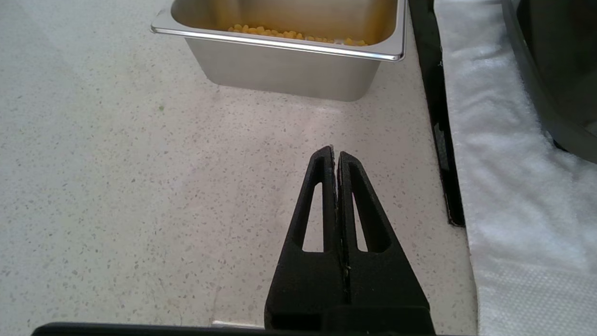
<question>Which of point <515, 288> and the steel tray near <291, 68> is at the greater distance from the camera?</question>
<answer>the steel tray near <291, 68></answer>
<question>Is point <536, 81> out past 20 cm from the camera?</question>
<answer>yes</answer>
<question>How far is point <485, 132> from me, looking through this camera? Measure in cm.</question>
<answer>32.2 cm</answer>
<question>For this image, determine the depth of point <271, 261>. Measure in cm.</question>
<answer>26.2 cm</answer>
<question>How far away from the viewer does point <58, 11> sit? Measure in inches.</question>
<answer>18.6 in</answer>
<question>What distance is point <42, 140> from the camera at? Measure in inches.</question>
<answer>13.4 in</answer>
